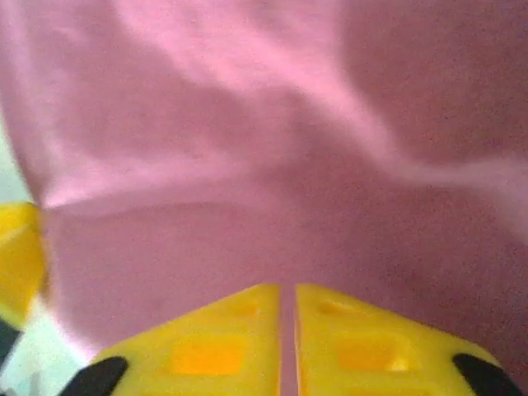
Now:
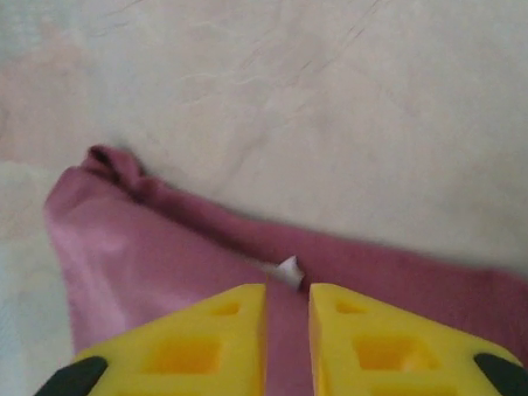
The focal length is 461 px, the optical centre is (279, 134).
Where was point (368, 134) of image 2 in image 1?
out of view
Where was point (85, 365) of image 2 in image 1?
on the gripper
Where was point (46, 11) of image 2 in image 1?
out of view
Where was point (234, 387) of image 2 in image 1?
on the gripper
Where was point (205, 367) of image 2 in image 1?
on the gripper
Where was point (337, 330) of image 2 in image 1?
on the gripper
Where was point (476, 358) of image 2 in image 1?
on the gripper
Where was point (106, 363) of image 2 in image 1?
on the gripper
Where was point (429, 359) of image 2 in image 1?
on the gripper
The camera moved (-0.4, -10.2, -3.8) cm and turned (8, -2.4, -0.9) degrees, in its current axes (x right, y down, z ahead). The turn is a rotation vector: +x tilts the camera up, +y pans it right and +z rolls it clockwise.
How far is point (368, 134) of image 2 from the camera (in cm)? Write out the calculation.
Same point in image 1: out of view, so can't triangulate
Estimated depth ≈ 12.3 cm
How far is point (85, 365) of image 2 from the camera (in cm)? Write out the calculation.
Same point in image 1: it moves with the camera, so can't triangulate
Estimated depth ≈ 6.2 cm
